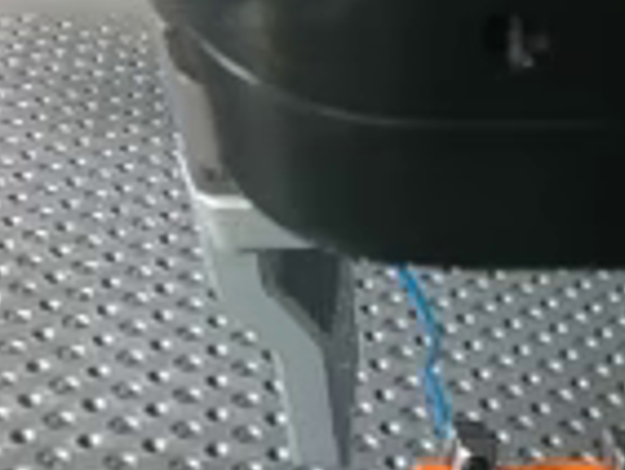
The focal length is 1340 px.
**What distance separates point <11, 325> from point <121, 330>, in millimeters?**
38

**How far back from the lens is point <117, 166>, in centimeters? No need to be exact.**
62

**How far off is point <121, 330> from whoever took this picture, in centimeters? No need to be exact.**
50

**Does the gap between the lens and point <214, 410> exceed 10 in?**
Yes

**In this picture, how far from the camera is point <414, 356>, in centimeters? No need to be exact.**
51

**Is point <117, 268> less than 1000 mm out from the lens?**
Yes

